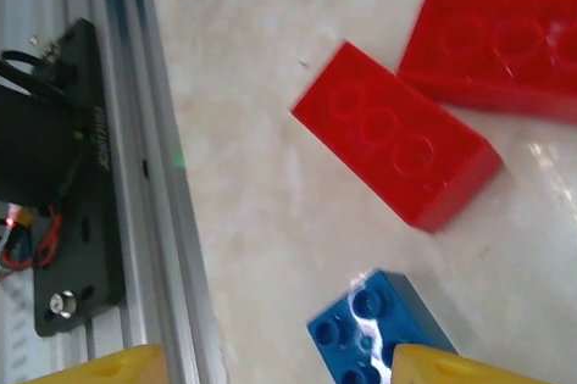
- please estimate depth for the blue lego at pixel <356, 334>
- 14.3 centimeters
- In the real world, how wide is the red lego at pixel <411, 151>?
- 3.1 centimeters
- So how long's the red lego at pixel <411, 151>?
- 6.5 centimeters
